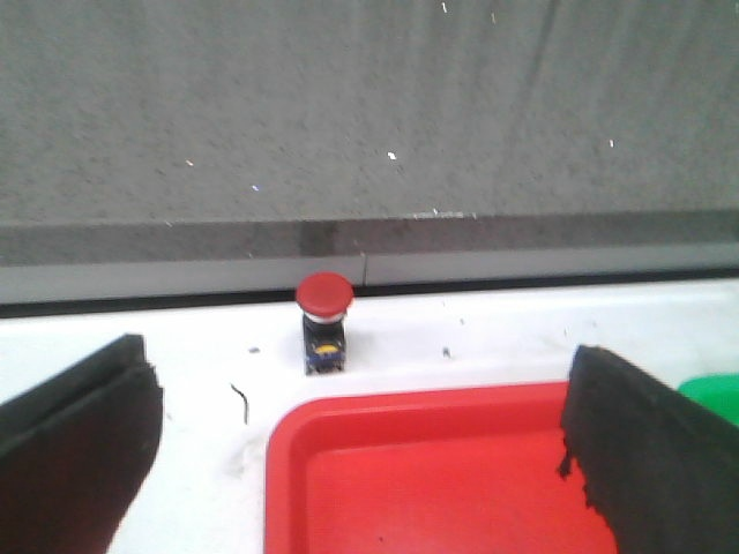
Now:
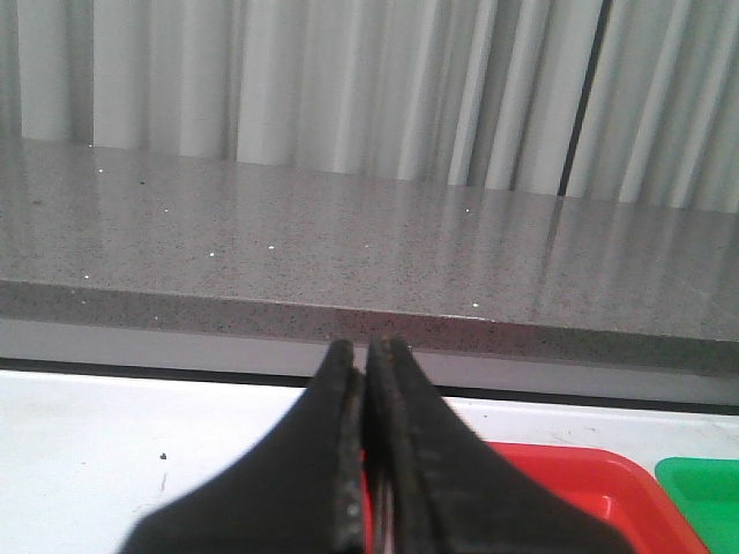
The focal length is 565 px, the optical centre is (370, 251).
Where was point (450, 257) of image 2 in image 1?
[416, 95]
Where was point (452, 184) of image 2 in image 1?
out of view
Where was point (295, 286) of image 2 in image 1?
[198, 189]
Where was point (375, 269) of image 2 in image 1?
[314, 134]
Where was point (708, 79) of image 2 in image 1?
out of view
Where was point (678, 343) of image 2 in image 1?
[714, 214]
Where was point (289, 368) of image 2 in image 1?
[211, 293]
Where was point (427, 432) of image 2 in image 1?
on the gripper
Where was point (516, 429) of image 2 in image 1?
[502, 339]
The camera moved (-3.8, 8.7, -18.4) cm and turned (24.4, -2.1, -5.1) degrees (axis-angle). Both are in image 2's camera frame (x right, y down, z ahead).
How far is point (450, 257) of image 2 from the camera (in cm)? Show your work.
Match in image 1: (416, 95)
Lens distortion: small
Without the rotation = (416, 95) rotated by (-24.4, 2.1, 5.1) degrees = (439, 345)
Disparity in y = 345 - 257 = 88 px
Pixels from centre = 345 - 251 = 94 px
Depth = (focal length · move down - pixels from centre · move ahead) / disparity = (565 · 8.7 - 94 · (-18.4)) / 88 = (4915.5 - (-1729.6)) / 88 = 6645.1 / 88 = 75.5 cm
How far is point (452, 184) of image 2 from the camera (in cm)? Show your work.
Match in image 1: out of view, so can't triangulate
Depth by eye ≈ 123.7 cm
